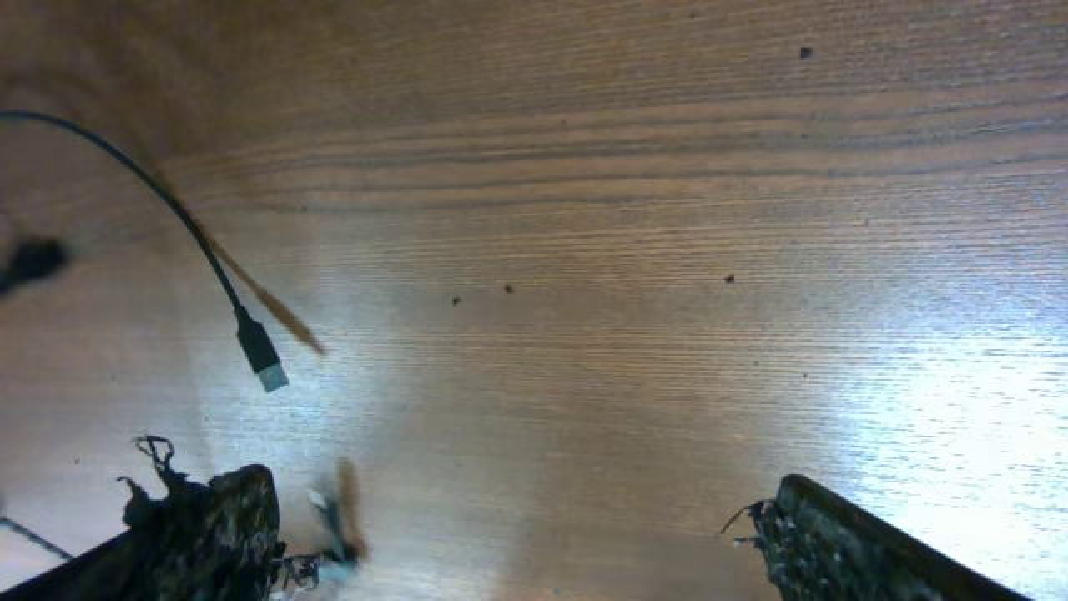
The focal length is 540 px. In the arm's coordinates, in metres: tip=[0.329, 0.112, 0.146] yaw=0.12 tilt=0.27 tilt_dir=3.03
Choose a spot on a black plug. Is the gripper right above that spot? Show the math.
Black plug: at (254, 339)
Where the gripper would land: (624, 255)
Offset right in the picture ~ -0.207 m
Offset up in the picture ~ -0.069 m
Picture right, in the arm's axes = (cos(yaw), sin(yaw)) = (cos(0.12), sin(0.12)) = (0.993, 0.120)
Picture up, in the arm's axes = (-sin(yaw), cos(yaw)) = (-0.120, 0.993)
Move = offset right * picture right + offset up * picture up = -0.207 * (0.993, 0.120) + (-0.069) * (-0.120, 0.993) = (-0.197, -0.093) m
Goal = tip + move = (0.329, 0.112) + (-0.197, -0.093) = (0.132, 0.019) m
Distance to move = sqrt((-0.197)**2 + (-0.093)**2) = 0.218 m
Lined up (within 0.02 m)? 0.218 >= 0.02, so no
